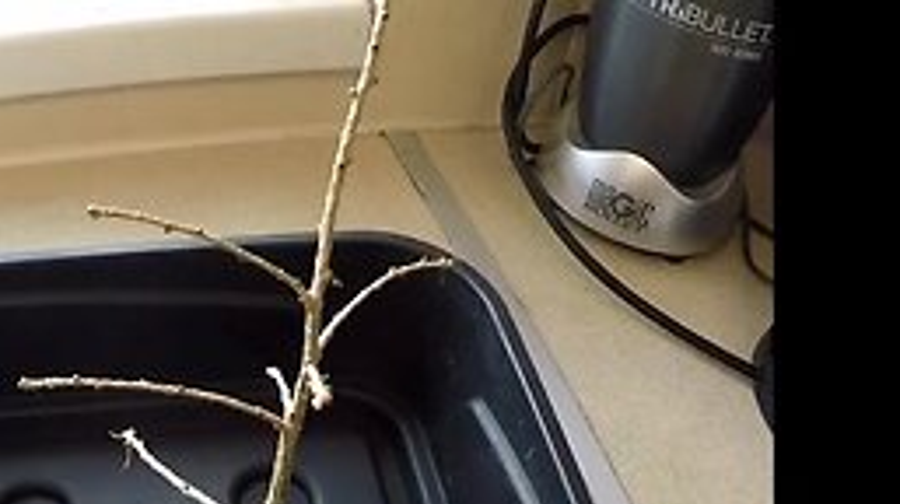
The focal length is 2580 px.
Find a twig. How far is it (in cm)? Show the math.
Position in the image: (155, 390)
Endpoints: (22, 379), (281, 421)
Apparent span = √((281 - 22)² + (421 - 379)²) = 262 px
Actual span ≈ 6.0 cm
Distance from the camera = focal length × actual span / apparent span = 2580 × 6.0 / 262 = 59.1 cm
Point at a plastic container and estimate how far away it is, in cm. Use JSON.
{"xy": [166, 320], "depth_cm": 82.0}
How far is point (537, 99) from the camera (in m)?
0.93
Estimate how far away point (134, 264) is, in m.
0.81
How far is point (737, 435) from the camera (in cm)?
78.7
